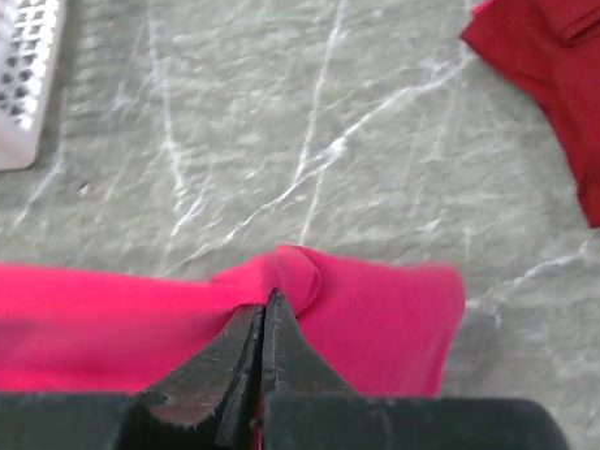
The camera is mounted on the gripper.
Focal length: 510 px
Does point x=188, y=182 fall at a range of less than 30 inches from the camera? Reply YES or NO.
YES.
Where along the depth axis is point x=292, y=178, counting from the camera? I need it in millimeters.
Around 431 millimeters.
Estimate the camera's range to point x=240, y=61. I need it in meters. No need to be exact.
Close to 0.49 meters.
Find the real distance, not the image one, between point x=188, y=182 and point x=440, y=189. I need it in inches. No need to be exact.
Roughly 8 inches in a straight line.
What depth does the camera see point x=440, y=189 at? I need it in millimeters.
Close to 405 millimeters.
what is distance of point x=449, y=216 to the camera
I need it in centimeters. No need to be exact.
Roughly 40 centimeters.
